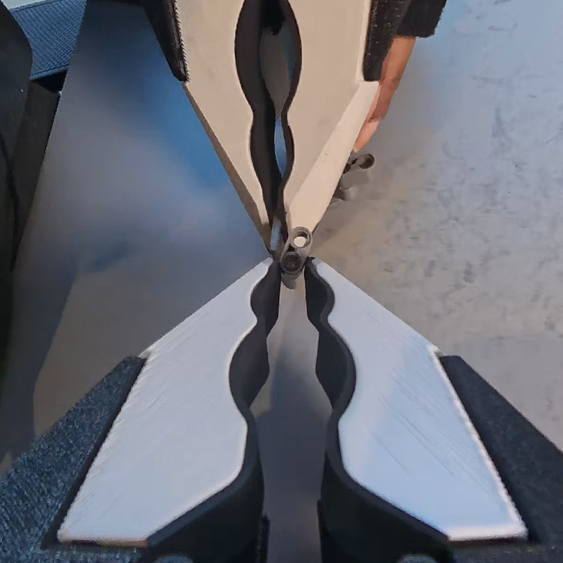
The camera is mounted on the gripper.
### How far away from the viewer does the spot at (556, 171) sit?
roughly 173 mm

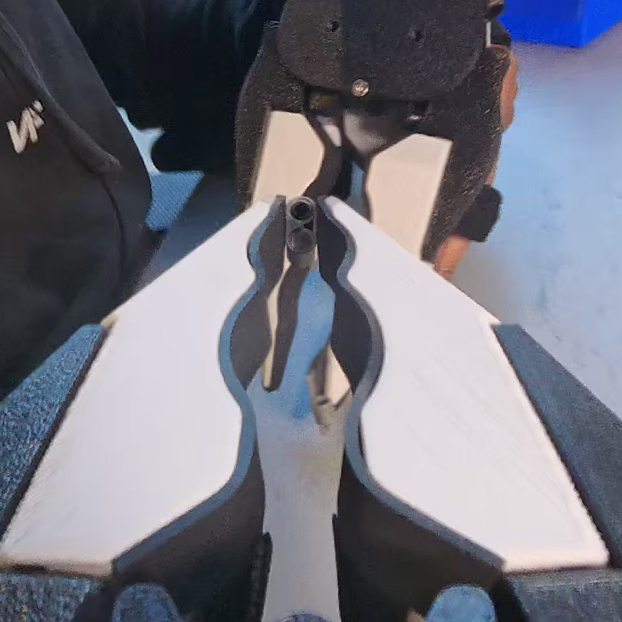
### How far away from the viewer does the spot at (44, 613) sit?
roughly 61 mm

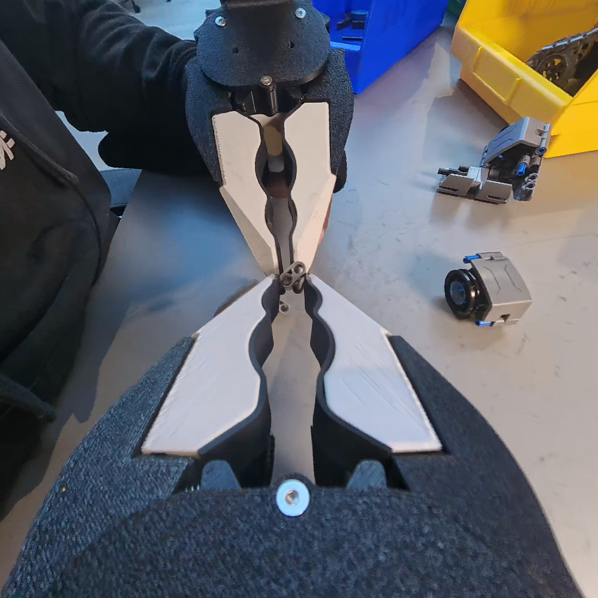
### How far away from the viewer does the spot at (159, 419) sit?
roughly 68 mm

